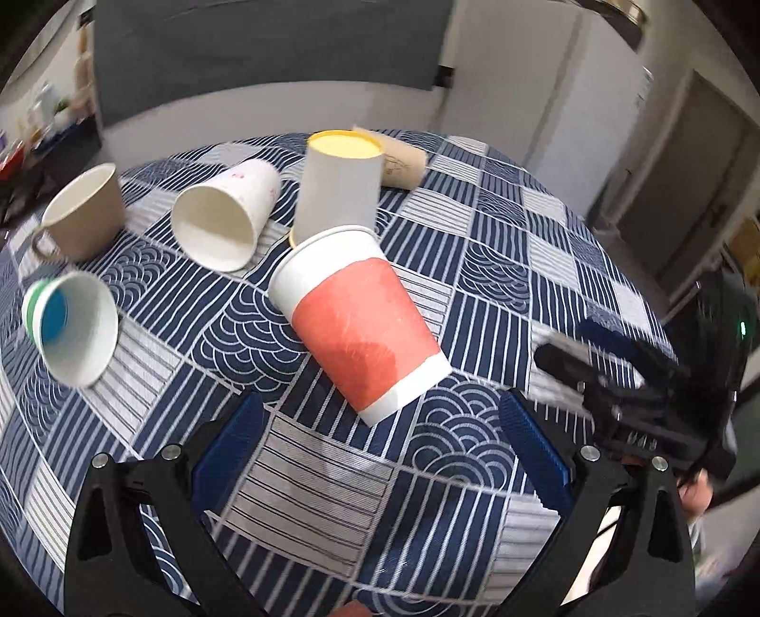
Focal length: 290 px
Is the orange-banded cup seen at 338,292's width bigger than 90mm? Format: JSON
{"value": false}

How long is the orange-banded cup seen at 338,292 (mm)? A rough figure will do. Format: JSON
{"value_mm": 91}

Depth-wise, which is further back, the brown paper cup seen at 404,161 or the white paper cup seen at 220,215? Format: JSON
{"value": "brown paper cup"}

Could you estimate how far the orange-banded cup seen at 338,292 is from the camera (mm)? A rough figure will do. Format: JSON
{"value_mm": 133}

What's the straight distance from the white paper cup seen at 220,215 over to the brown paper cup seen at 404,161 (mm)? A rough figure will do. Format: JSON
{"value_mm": 195}

